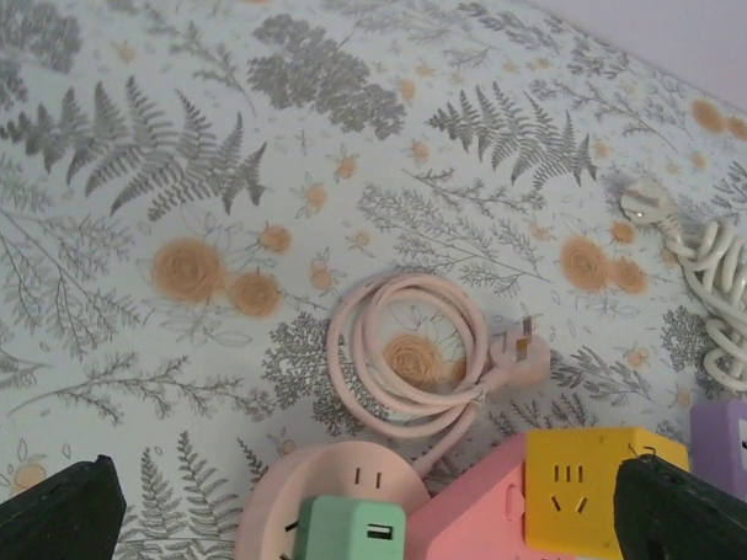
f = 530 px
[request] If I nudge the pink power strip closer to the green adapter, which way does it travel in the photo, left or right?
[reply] Left.
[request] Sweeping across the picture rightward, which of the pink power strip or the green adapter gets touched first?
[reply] The green adapter.
